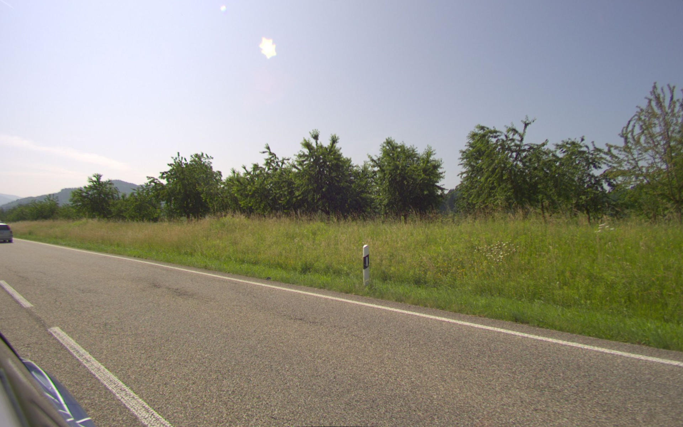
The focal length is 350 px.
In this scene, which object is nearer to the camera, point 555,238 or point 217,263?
point 555,238

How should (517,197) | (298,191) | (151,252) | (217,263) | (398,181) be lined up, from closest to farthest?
1. (217,263)
2. (151,252)
3. (517,197)
4. (398,181)
5. (298,191)

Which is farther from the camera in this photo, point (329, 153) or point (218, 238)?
point (329, 153)

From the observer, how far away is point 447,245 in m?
9.51

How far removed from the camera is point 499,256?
8.23 meters

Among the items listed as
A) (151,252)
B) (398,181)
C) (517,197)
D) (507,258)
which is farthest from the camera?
(398,181)

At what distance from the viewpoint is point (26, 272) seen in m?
10.5

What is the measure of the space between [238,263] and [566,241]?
9960 millimetres

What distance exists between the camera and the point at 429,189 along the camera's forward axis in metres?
21.7

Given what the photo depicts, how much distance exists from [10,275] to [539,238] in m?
14.0

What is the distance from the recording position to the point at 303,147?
976 inches

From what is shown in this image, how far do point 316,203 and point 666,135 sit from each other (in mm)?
19760

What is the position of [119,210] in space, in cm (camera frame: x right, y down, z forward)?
(-3070, -22, 5030)

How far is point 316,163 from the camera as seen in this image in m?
25.2

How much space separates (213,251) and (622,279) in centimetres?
1312

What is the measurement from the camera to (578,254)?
7690 millimetres

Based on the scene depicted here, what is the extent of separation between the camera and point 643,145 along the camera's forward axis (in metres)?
16.4

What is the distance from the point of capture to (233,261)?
517 inches

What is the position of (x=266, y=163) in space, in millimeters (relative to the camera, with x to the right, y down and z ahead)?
(-6147, -4222, 31550)

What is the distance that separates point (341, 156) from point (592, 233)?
61.0 feet

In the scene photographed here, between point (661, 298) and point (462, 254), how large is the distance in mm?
3704

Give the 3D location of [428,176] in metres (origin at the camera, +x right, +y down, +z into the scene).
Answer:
(5.67, -2.17, 21.92)
